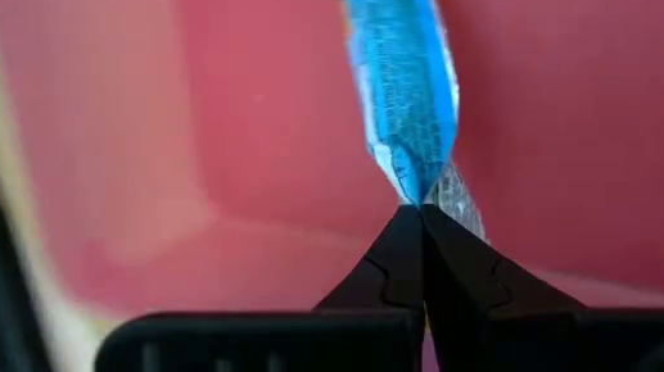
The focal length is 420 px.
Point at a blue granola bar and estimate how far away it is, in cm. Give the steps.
Position in the image: (398, 53)
Endpoints: (352, 60), (444, 37)
Span in the image = √((444 − 352)² + (60 − 37)²) = 95 px
Real span ≈ 2.7 cm
Distance = focal length × real span ÷ span in the image = 420 × 2.7 ÷ 95 = 11.9 cm
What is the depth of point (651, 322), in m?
0.04
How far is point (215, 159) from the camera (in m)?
0.18
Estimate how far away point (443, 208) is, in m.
0.12
